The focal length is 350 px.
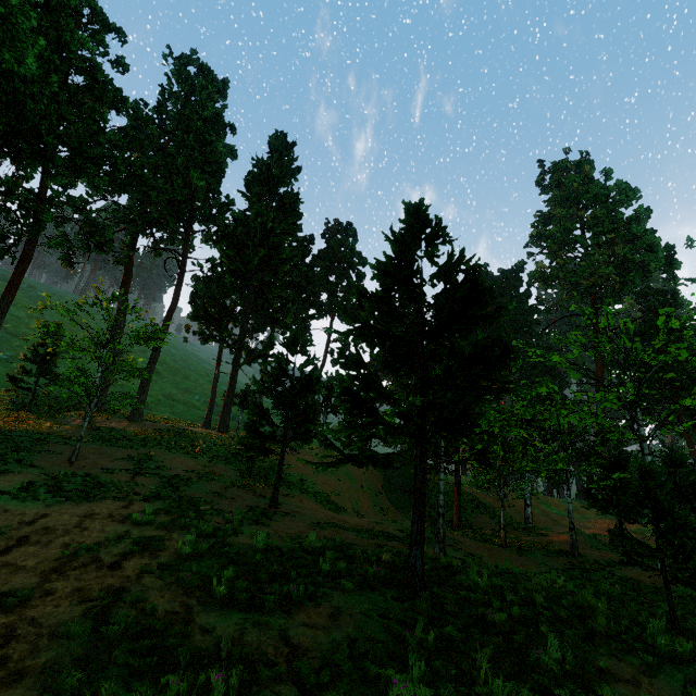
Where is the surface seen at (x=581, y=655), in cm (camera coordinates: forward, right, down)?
(573, 384, 506)

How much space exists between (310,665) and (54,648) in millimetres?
3026

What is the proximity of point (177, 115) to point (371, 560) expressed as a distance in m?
37.6

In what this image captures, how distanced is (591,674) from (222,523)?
32.8ft

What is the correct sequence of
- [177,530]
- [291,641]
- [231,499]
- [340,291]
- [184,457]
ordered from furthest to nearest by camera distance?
[340,291]
[184,457]
[231,499]
[177,530]
[291,641]

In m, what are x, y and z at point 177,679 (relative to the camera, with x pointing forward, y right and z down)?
(3.64, -1.78, 3.46)

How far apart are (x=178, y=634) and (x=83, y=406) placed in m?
31.9

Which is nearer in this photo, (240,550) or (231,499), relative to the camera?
(240,550)

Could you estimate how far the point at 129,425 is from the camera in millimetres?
25359

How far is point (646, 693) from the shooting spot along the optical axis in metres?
5.13

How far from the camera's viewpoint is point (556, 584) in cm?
1041

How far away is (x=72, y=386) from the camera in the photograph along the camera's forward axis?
14.8 metres

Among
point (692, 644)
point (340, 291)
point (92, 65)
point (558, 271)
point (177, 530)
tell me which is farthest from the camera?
point (558, 271)

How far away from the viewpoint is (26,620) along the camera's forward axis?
473 centimetres

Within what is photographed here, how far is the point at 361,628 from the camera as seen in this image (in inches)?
212

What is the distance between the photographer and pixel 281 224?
32.9 metres

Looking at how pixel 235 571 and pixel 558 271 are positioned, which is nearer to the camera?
pixel 235 571

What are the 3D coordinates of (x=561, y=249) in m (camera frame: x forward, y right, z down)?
(51.81, 31.82, -14.65)

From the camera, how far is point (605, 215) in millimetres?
47625

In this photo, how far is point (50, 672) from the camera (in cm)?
361

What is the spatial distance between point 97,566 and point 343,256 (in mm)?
41131

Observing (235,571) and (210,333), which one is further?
(210,333)

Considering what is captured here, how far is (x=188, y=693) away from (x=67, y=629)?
6.60 feet
